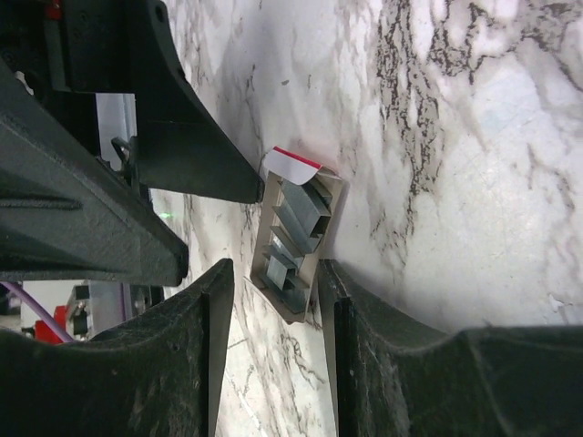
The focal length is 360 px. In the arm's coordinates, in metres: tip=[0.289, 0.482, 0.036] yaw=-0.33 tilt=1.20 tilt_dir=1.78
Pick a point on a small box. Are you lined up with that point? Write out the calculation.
Small box: at (302, 188)
Spot straight below the gripper: (276, 264)
Gap right in the picture ≈ 0.006 m
Gap up in the picture ≈ 0.031 m
Picture right, in the arm's axes = (cos(yaw), sin(yaw)) = (cos(-0.33), sin(-0.33)) = (0.946, -0.324)
Picture up, in the arm's axes = (-sin(yaw), cos(yaw)) = (0.324, 0.946)
Move = gap right × picture right + gap up × picture up = 0.006 × (0.946, -0.324) + 0.031 × (0.324, 0.946) = (0.016, 0.027) m
Target = tip + move = (0.289, 0.482) + (0.016, 0.027) = (0.305, 0.509) m
Distance to move = √(0.016² + 0.027²) = 0.031 m
Lined up (within 0.02 m)? 0.031 ≥ 0.02, so no
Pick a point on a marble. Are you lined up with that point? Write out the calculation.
Marble: at (442, 105)
Spot straight below the gripper: (276, 264)
Gap right in the picture ≈ 0.065 m
Gap up in the picture ≈ 0.052 m
Picture right, in the arm's axes = (cos(yaw), sin(yaw)) = (cos(-0.33), sin(-0.33)) = (0.946, -0.324)
Picture up, in the arm's axes = (-sin(yaw), cos(yaw)) = (0.324, 0.946)
Move = gap right × picture right + gap up × picture up = 0.065 × (0.946, -0.324) + 0.052 × (0.324, 0.946) = (0.078, 0.028) m
Target = tip + move = (0.289, 0.482) + (0.078, 0.028) = (0.367, 0.510) m
Distance to move = √(0.078² + 0.028²) = 0.083 m
Lined up (within 0.02 m)? 0.083 ≥ 0.02, so no
